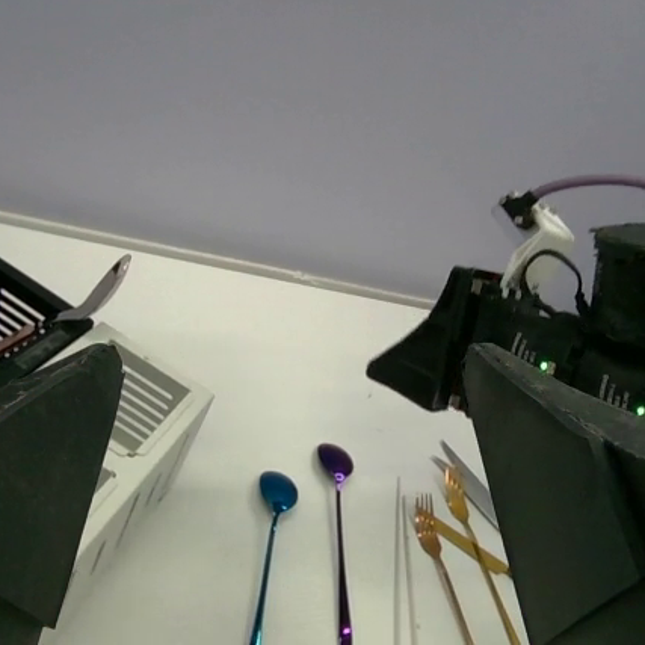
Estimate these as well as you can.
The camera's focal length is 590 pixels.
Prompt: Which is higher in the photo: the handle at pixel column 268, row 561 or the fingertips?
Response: In the photo, the fingertips appear higher than the handle at pixel column 268, row 561.

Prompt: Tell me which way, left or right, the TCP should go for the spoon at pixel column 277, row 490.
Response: Left, judging by the image.

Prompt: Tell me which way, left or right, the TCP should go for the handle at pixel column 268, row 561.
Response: Left, judging by the image.

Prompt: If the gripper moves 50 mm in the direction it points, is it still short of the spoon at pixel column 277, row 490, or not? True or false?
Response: True

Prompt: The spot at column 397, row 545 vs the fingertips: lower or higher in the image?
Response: In the image, the spot at column 397, row 545 appears lower than the fingertips.

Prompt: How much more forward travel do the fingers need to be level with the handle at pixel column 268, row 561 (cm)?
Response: The handle at pixel column 268, row 561 is 5.5 cm ahead.

